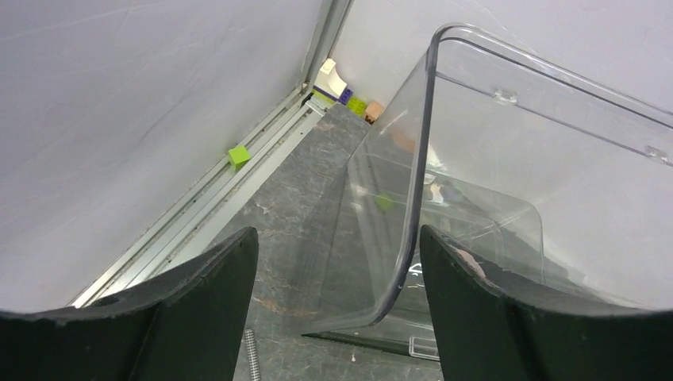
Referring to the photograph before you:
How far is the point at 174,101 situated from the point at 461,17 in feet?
1.128

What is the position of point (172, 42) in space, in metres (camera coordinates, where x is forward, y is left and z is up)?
(0.261, 0.130, 0.114)

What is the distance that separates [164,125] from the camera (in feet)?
1.074

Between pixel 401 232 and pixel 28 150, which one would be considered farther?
pixel 28 150

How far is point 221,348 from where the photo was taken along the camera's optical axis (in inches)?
4.02

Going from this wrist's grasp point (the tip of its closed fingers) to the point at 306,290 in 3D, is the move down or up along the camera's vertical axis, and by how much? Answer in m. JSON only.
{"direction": "down", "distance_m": 0.100}

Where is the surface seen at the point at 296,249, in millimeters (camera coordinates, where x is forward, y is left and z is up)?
(461, 61, -78)

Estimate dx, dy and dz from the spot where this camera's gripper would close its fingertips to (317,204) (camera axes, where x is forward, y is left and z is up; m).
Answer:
(0.349, 0.033, 0.000)

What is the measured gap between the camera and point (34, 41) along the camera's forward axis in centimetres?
17.3

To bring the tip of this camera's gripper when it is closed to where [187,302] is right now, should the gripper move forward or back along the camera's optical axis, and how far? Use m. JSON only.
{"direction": "back", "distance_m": 0.068}

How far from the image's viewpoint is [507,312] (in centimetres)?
7.1

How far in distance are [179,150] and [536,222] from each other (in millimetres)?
413

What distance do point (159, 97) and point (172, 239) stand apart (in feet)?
0.700

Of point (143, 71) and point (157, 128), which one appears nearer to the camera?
point (143, 71)

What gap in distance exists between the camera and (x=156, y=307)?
0.225 feet

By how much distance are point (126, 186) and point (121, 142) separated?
7.1cm

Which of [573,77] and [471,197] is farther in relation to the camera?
[471,197]

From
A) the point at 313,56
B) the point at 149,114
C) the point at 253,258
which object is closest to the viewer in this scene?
the point at 253,258

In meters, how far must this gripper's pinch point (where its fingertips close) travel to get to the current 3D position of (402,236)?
0.030

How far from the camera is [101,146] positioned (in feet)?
0.884

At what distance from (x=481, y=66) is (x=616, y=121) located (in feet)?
0.353

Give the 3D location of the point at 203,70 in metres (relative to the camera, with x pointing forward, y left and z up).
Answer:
(0.323, 0.131, 0.115)

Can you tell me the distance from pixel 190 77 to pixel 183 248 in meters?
0.218

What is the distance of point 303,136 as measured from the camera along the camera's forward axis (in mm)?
542

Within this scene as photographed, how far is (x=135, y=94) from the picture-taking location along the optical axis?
0.865ft

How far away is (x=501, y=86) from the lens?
21.3 cm

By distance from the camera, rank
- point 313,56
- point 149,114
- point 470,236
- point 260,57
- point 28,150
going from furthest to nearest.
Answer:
point 313,56 > point 260,57 > point 470,236 > point 149,114 > point 28,150
